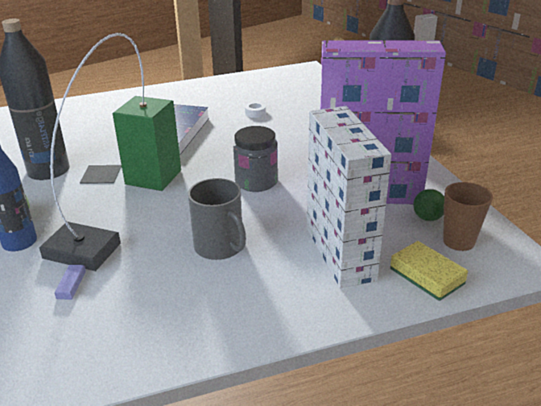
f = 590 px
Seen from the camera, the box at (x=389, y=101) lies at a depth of 38.7 in.
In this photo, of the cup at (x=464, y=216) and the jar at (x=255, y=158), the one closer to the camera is the cup.
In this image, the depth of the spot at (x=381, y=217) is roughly 33.3 in.
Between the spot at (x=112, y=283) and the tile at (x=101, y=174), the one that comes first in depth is the spot at (x=112, y=283).
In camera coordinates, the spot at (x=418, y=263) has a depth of 35.6 in.
